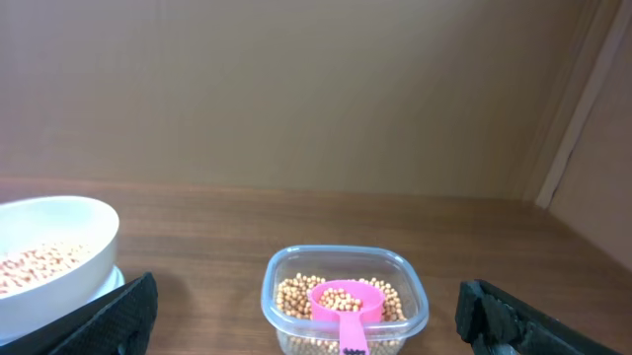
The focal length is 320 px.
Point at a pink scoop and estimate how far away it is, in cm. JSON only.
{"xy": [362, 291], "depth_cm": 35.0}
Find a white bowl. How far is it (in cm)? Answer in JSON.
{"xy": [71, 218], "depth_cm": 37.5}
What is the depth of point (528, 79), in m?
0.59
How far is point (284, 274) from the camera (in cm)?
36.0
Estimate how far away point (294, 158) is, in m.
0.64
